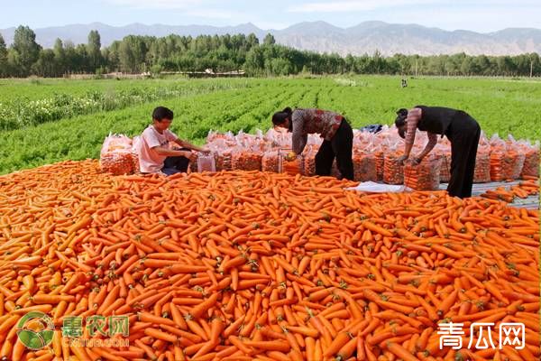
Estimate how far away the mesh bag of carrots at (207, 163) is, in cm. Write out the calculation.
Edges: (195, 162), (215, 162)
True span ≈ 27.3 cm
Span in pixels = 215 - 195 = 20 px
Focal length ≈ 440 px
Distance from the camera = focal length × true span / span in pixels = 440 × 27.3 / 20 = 600.6 cm
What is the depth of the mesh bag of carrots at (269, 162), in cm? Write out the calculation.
Edges: (271, 150), (271, 172)
True span ≈ 30.0 cm
Span in pixels = 172 - 150 = 22 px
Distance from the camera = focal length × true span / span in pixels = 440 × 30.0 / 22 = 600.0 cm
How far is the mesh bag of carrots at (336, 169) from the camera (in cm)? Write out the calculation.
Edges: (334, 158), (340, 177)
True span ≈ 28.5 cm
Span in pixels = √((340 - 334)² + (177 - 158)²) = 20 px
Distance from the camera = focal length × true span / span in pixels = 440 × 28.5 / 20 = 627.0 cm
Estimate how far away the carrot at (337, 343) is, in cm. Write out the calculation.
Edges: (348, 333), (324, 358)
True span ≈ 21.9 cm
Span in pixels = √((348 - 324)² + (358 - 333)²) = 35 px
Distance from the camera = focal length × true span / span in pixels = 440 × 21.9 / 35 = 275.3 cm
